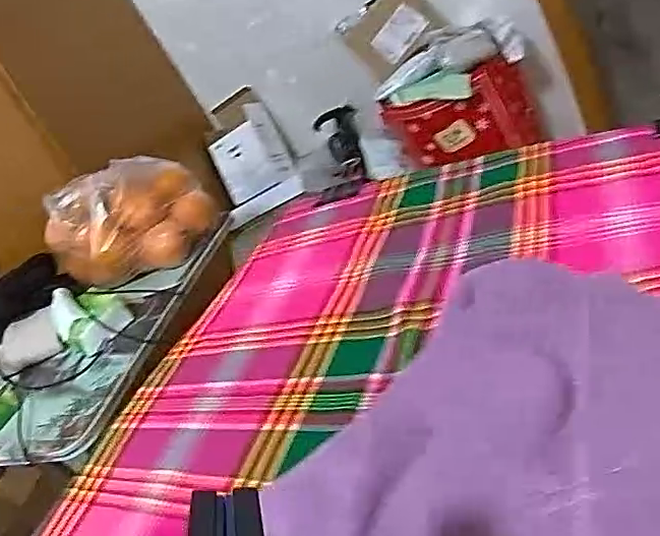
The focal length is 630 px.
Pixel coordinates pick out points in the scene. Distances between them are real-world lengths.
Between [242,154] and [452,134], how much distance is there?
22.86 inches

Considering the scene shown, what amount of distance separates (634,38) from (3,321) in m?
1.676

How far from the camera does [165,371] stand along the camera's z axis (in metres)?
0.481

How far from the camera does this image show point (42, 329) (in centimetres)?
98.2

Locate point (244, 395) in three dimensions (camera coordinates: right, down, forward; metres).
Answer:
(-0.056, 0.084, 0.407)

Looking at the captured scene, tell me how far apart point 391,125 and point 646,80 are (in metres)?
0.827

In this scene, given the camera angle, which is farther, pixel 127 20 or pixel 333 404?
pixel 127 20

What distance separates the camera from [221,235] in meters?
1.076

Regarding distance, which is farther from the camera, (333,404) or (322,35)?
(322,35)

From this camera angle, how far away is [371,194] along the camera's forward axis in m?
0.585

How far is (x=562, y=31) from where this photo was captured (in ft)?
4.286

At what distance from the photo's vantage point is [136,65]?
148.9cm

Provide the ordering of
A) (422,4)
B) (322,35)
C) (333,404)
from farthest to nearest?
1. (322,35)
2. (422,4)
3. (333,404)

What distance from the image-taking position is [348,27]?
4.526 ft

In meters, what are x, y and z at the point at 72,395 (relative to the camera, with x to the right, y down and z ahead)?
(-0.367, 0.180, 0.830)

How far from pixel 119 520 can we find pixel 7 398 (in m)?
0.638

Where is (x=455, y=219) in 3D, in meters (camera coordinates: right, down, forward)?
(0.096, -0.038, 0.473)

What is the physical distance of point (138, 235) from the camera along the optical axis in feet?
3.380

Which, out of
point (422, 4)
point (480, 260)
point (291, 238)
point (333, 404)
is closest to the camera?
point (333, 404)

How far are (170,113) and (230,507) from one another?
5.154ft

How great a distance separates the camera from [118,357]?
0.864 metres

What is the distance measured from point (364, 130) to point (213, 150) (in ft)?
1.310

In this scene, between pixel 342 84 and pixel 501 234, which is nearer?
pixel 501 234
